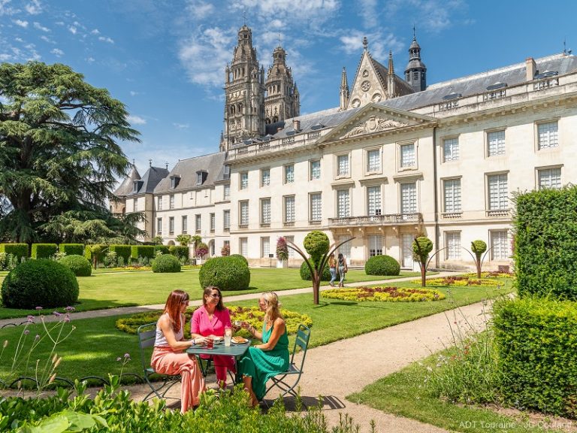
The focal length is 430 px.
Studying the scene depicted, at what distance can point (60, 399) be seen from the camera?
8.91ft

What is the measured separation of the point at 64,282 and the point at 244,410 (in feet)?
35.3

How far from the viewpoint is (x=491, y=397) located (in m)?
4.71

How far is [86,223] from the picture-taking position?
29297mm

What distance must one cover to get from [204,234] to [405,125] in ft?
91.3

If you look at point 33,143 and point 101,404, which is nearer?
point 101,404

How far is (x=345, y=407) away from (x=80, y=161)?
98.6 ft

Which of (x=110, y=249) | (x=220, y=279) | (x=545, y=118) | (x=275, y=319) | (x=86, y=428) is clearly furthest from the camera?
(x=110, y=249)

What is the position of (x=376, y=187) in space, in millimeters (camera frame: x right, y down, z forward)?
(6486, -2144, 32031)

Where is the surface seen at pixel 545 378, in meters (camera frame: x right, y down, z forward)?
(2.61, 1.65, 4.40)

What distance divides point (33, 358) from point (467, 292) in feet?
42.0

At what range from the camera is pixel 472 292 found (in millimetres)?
14625

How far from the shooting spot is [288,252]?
36.4 m

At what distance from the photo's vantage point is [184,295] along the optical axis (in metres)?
4.93

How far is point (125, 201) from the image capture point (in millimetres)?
57750

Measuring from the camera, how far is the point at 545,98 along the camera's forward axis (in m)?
24.7

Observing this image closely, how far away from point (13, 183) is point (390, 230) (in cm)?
2540

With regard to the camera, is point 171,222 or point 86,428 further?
point 171,222

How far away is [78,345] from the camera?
7.42 metres

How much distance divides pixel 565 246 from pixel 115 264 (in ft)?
98.9

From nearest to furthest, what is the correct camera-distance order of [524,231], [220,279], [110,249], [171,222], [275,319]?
1. [275,319]
2. [524,231]
3. [220,279]
4. [110,249]
5. [171,222]

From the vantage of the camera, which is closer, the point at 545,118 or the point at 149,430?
the point at 149,430

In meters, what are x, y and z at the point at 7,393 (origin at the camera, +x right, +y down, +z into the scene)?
(-3.31, 2.09, 5.09)
